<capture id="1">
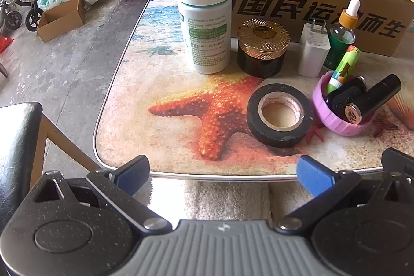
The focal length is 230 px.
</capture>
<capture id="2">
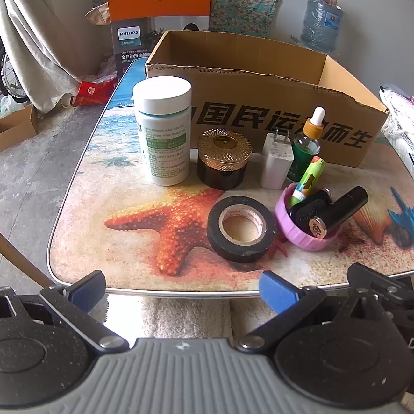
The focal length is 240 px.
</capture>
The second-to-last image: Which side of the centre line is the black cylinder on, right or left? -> right
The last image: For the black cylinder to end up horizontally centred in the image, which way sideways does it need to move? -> left
